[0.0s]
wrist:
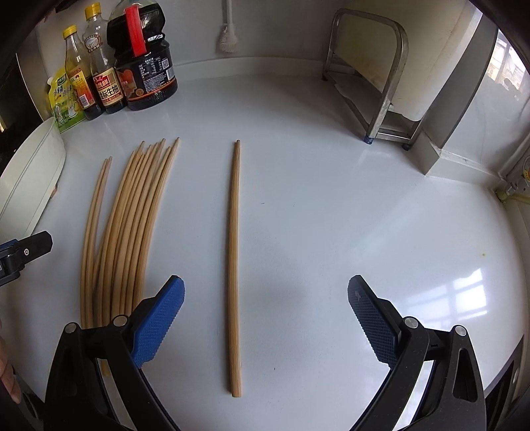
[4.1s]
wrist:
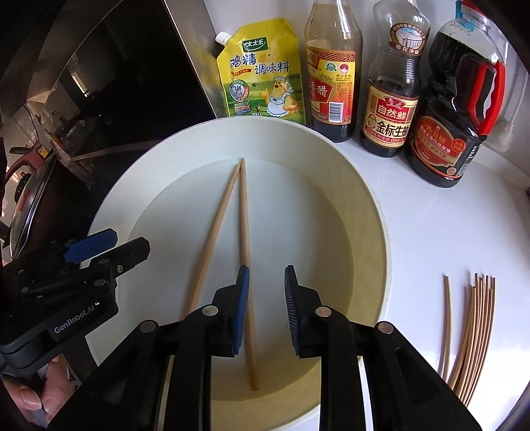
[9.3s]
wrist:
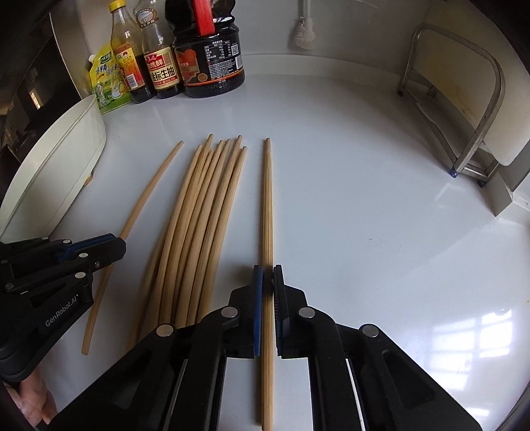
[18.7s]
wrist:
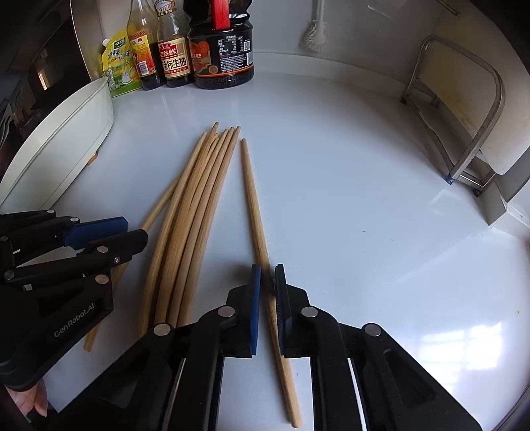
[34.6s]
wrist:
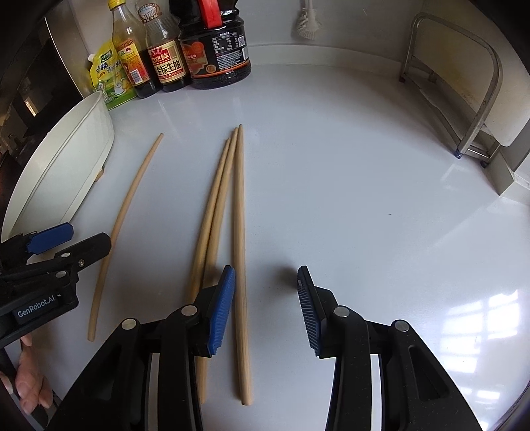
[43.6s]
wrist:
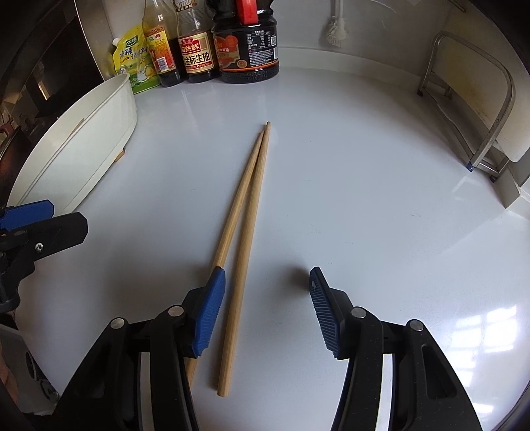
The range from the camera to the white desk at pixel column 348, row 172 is 16 centimeters.
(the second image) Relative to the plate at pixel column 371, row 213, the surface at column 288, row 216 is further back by 7 centimeters.
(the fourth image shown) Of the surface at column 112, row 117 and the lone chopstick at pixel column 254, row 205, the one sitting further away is the surface at column 112, row 117.
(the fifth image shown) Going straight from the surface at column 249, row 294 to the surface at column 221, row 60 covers 30 centimeters.
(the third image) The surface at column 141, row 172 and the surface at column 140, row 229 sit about 7 centimeters from each other.
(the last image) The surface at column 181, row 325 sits 7 centimeters from the camera.
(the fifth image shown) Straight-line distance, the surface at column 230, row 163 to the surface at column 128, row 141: 19 centimeters.
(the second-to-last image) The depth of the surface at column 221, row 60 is 21 centimeters.
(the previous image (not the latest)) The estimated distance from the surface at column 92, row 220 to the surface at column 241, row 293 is 19 centimeters.
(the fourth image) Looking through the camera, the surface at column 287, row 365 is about 10 centimeters away.
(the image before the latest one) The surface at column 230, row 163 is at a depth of 17 centimeters.
